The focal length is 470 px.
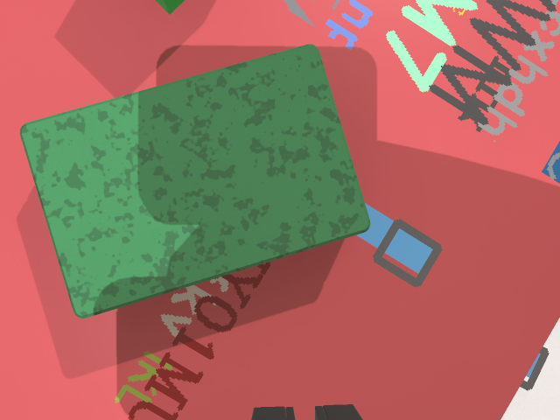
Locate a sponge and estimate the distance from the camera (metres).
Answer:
(194, 179), 0.139 metres

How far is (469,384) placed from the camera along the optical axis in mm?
171

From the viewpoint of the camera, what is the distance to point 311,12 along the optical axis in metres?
0.170

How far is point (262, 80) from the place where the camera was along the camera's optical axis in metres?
0.141

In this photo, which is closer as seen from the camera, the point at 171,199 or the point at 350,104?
the point at 171,199

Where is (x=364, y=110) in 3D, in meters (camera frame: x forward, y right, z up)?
(0.171, 0.031, 0.036)

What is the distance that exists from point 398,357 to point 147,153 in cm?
11.2

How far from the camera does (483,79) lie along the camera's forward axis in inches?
6.82

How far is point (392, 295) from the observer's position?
0.170m

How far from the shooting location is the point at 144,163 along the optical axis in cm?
13.8

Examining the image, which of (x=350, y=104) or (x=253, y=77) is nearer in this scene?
(x=253, y=77)

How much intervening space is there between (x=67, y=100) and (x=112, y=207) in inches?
2.07

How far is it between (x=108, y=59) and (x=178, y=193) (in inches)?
2.47

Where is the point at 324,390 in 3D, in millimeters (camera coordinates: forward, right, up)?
(168, 16, -64)

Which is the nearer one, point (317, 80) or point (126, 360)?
point (317, 80)

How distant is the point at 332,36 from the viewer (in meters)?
0.170

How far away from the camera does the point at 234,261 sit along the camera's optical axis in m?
0.139

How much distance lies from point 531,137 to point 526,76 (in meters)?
0.023
